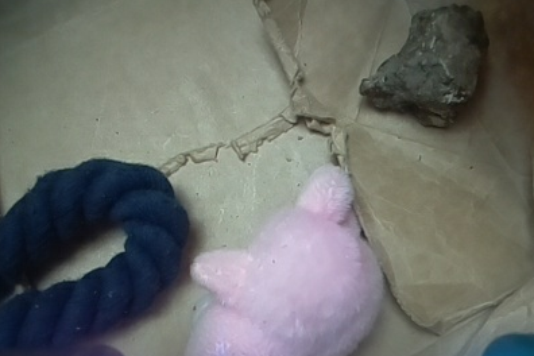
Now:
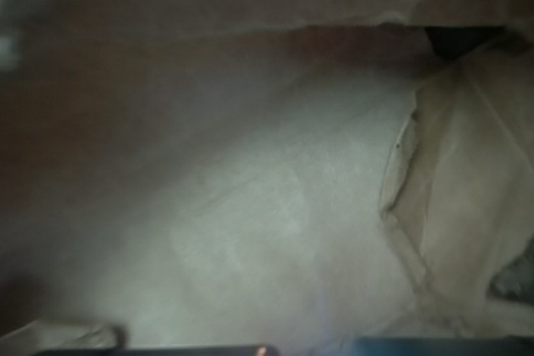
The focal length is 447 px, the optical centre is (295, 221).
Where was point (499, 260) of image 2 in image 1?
[371, 74]
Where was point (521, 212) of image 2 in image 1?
[391, 32]
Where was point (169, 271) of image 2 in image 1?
[43, 76]
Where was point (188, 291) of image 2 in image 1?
[61, 96]
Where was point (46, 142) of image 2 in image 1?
out of view
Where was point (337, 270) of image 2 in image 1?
[216, 80]
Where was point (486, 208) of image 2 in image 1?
[359, 25]
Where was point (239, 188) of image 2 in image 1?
out of view
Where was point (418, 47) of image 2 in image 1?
out of view
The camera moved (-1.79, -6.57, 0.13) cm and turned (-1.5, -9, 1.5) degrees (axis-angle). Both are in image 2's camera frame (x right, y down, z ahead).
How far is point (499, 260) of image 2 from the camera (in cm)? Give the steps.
In image 1: (371, 74)
Lens distortion: small
Without the rotation = (371, 74) rotated by (1.5, 9, -1.5) degrees = (443, 52)
Disparity in y = 52 - 260 = -208 px
Pixels from centre = 52 - 221 = -169 px
Depth = (focal length × move down - pixels from centre × move ahead) / disparity = (447 × (-6.57) - (-169) × 0.13) / (-208) = (-2936.79 - (-21.97)) / (-208) = -2914.82 / (-208) = 14.0 cm
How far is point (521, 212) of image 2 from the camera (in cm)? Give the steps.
In image 1: (391, 32)
Lens distortion: small
Without the rotation = (391, 32) rotated by (1.5, 9, -1.5) degrees = (464, 5)
Disparity in y = 5 - 212 = -207 px
Pixels from centre = 5 - 221 = -216 px
Depth = (focal length × move down - pixels from centre × move ahead) / disparity = (447 × (-6.57) - (-216) × 0.13) / (-207) = (-2936.79 - (-28.08)) / (-207) = -2908.71 / (-207) = 14.1 cm
